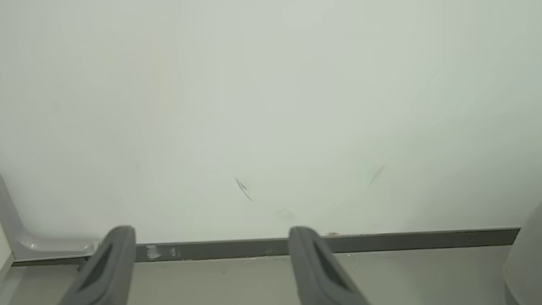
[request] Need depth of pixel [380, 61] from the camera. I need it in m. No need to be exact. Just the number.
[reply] 0.73
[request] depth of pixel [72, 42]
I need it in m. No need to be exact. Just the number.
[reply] 0.65
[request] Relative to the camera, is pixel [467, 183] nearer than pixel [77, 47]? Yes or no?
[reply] no
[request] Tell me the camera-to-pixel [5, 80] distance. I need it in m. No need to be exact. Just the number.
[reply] 0.65
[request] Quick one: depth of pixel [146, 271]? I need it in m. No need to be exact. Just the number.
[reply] 0.80
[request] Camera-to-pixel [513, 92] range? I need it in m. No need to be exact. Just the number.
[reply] 0.79
